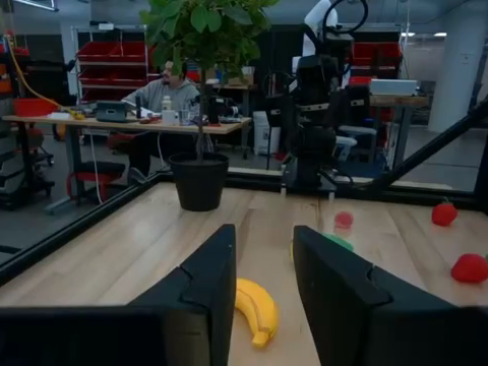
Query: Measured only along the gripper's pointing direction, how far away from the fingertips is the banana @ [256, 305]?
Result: 18.4 cm
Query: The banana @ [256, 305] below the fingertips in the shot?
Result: yes
